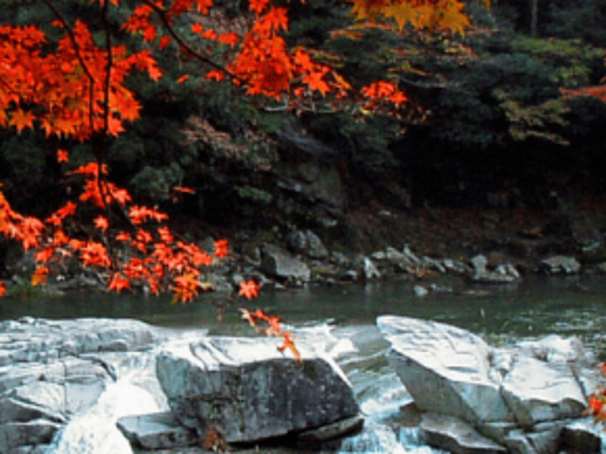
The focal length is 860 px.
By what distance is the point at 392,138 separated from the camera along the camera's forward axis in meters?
20.8

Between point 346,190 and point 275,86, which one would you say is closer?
point 275,86

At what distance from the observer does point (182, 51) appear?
293 cm

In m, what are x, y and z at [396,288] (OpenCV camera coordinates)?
(1.90, 1.26, 17.61)

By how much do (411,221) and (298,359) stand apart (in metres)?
14.2

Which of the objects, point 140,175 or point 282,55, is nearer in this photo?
point 282,55

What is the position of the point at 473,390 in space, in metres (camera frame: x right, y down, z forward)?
(1.65, 1.59, 8.35)

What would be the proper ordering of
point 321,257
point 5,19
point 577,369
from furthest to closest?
1. point 321,257
2. point 5,19
3. point 577,369

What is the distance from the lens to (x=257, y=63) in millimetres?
3544

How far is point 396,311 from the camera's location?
578 inches

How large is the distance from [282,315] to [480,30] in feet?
26.2

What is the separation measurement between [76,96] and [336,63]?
1467 centimetres

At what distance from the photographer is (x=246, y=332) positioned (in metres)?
12.4

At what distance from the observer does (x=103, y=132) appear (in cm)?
286

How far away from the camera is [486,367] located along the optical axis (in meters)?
8.86

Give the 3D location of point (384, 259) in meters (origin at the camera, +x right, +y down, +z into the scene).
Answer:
(1.85, 0.75, 19.83)

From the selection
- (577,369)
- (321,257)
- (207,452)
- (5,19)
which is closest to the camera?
(207,452)

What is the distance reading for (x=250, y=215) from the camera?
64.0ft

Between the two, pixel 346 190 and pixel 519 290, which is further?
pixel 346 190

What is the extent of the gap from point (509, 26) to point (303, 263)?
305 inches

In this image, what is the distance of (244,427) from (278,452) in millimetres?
376

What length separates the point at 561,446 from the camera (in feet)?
25.5

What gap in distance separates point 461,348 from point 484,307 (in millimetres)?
6163
